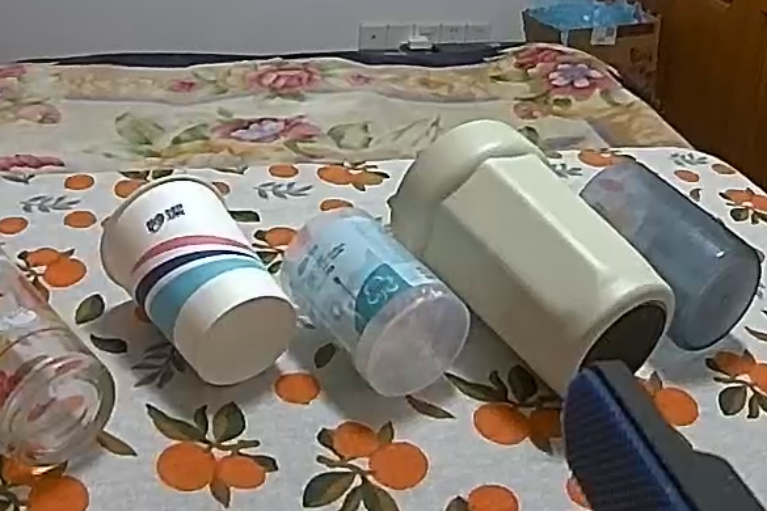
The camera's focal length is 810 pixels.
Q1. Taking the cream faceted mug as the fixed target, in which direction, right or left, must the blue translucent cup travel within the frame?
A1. Left.

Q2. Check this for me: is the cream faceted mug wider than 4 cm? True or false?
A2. True.

